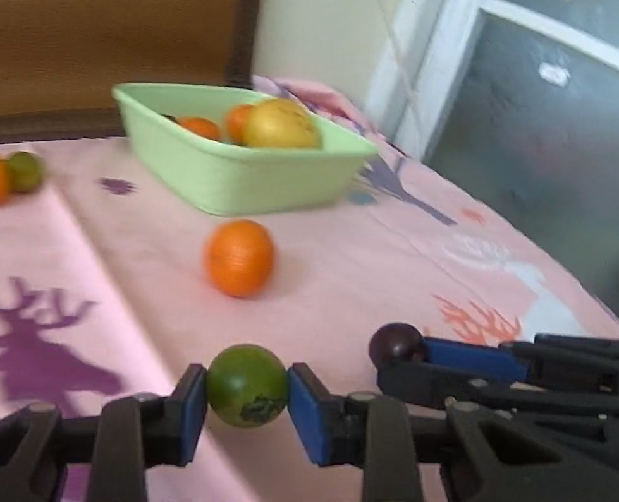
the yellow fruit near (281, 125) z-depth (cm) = 37.2
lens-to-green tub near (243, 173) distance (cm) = 28.5
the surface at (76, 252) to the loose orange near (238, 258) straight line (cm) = 8.5
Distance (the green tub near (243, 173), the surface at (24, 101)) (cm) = 26.6
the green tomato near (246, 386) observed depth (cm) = 13.9
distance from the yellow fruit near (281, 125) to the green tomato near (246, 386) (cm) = 27.4
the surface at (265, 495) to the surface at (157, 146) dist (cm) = 24.5
